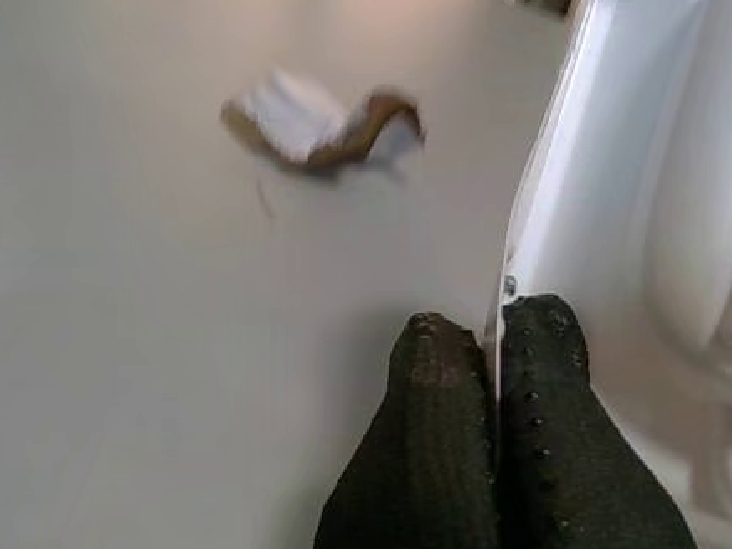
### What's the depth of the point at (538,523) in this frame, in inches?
2.4 in

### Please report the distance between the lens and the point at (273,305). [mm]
217 mm

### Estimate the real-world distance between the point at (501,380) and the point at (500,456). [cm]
0.9 cm

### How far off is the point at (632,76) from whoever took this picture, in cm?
11.1 cm

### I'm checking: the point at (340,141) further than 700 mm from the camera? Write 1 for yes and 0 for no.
0

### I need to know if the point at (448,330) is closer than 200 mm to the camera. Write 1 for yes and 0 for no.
1

